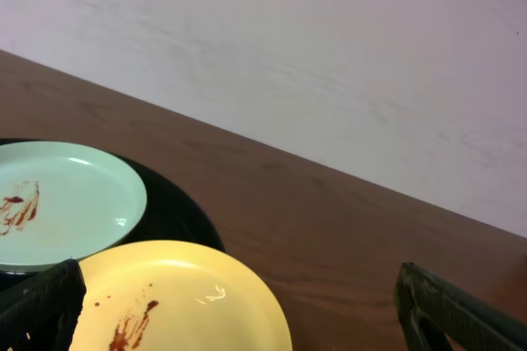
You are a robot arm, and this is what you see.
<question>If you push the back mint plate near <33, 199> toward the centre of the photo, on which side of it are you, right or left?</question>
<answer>Left.</answer>
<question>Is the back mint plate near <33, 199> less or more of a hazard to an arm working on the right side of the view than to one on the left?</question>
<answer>Less.</answer>
